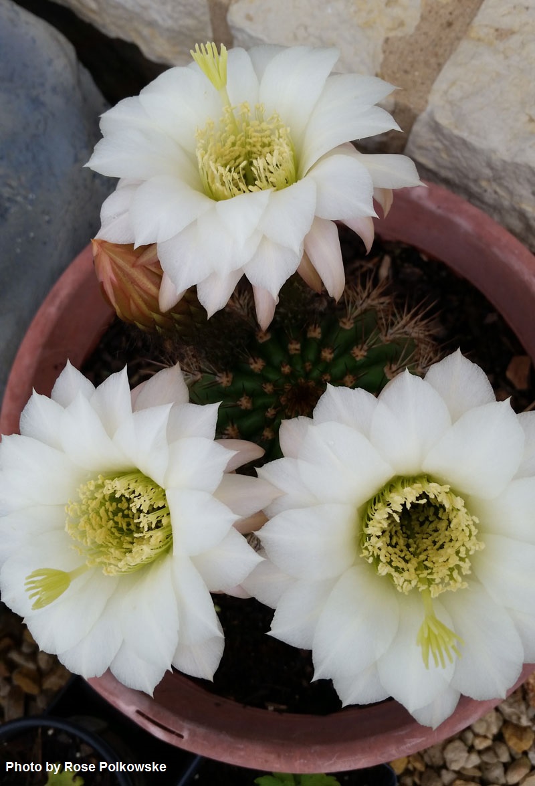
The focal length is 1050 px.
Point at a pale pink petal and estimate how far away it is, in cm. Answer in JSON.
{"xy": [326, 255], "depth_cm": 40.3}
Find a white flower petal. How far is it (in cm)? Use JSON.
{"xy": [412, 658], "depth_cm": 38.0}
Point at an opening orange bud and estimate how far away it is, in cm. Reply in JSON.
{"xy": [131, 282], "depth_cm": 42.2}
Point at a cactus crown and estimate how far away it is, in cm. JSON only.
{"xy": [304, 357], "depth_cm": 47.3}
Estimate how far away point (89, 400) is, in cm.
39.8
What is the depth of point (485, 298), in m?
0.560
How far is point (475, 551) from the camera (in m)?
0.398
